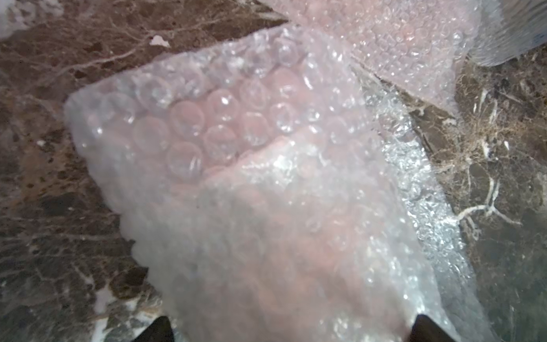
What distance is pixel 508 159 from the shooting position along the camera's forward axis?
8.81 inches

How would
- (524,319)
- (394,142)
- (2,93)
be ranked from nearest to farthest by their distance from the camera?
(2,93) → (394,142) → (524,319)

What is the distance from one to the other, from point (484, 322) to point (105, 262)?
0.27m

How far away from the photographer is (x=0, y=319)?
0.11 metres

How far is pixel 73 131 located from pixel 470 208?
266 mm

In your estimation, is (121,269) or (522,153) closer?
(121,269)

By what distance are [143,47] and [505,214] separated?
29.4cm

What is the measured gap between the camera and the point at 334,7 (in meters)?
0.17

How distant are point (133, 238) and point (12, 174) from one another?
5.5 cm

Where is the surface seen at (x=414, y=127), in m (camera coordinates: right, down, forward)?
(0.106, -0.031, 0.191)

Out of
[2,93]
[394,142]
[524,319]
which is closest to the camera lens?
[2,93]

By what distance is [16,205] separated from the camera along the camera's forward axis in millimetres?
120

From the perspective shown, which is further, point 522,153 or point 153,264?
point 522,153

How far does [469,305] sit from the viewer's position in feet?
0.64

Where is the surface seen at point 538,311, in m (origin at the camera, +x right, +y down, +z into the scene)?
(0.239, 0.119, 0.218)

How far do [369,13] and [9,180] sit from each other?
0.716 feet

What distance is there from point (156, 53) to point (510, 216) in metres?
0.29

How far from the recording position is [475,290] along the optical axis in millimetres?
196

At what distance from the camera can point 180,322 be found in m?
0.13

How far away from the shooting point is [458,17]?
21.1cm

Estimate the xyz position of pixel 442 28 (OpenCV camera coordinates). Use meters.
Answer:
(0.136, -0.107, 0.206)

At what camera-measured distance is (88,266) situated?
4.92 inches
